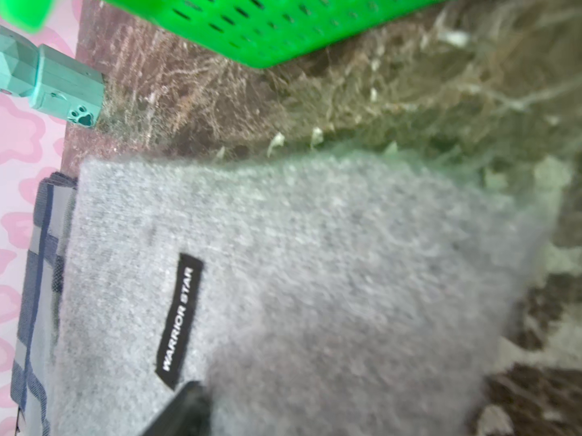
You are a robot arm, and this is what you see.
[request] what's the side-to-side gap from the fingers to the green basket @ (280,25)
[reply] Left by 0.3 cm.
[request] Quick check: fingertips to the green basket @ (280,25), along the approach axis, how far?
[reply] Roughly 6.3 cm.
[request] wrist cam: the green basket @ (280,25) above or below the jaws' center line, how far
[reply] Up by 11.1 cm.
